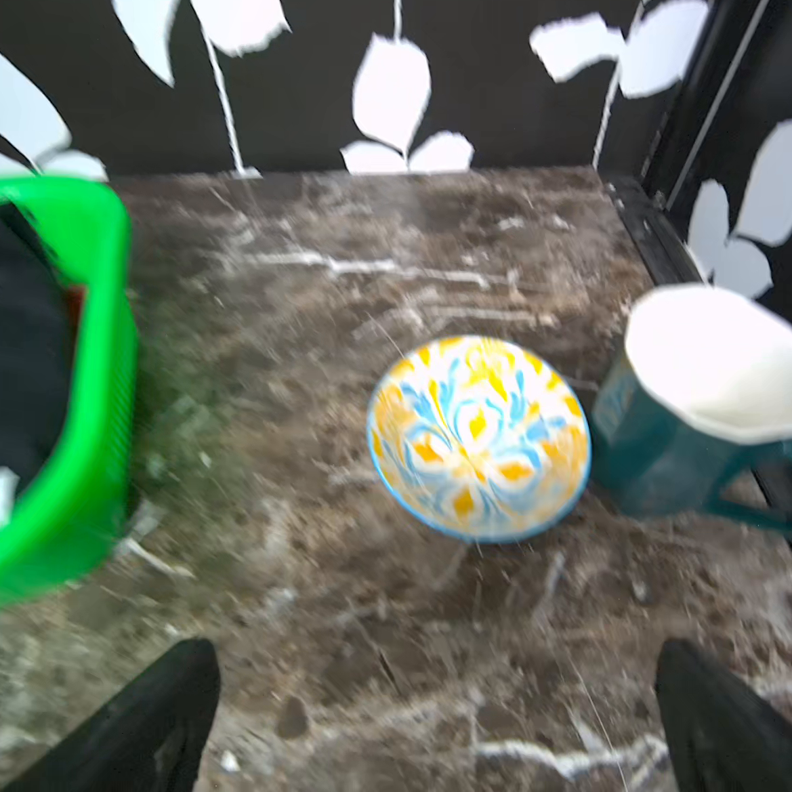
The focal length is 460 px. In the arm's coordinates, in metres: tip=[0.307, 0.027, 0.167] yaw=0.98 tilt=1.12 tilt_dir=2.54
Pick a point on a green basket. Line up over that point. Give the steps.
Green basket: at (81, 471)
Going straight down, the gripper lands at: (429, 723)
Offset right in the image ≈ -0.146 m
Offset up in the image ≈ 0.073 m
Image right, in the arm's axes = (cos(yaw), sin(yaw)) = (cos(0.98), sin(0.98)) = (0.557, 0.830)
Image up, in the arm's axes = (-sin(yaw), cos(yaw)) = (-0.830, 0.557)
Move = offset right × image right + offset up × image up = -0.146 × (0.557, 0.830) + 0.073 × (-0.830, 0.557) = (-0.142, -0.081) m
New position = tip + move = (0.307, 0.027) + (-0.142, -0.081) = (0.165, -0.054) m
Length of the move = √((-0.142)² + (-0.081)²) = 0.163 m
Lined up to begin with (within 0.02 m)? 0.163 ≥ 0.02, so no
